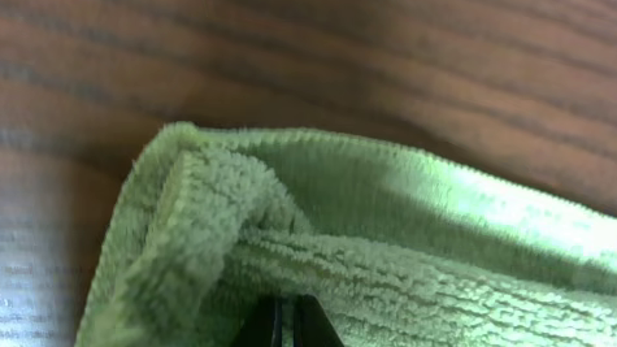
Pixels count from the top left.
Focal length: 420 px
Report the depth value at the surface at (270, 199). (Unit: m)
0.104 metres
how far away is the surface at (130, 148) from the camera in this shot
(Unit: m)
0.101 metres
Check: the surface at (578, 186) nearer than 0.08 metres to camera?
no
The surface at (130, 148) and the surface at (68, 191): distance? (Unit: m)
0.017 metres
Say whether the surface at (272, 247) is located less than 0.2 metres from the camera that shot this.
yes
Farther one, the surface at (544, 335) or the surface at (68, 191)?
the surface at (544, 335)
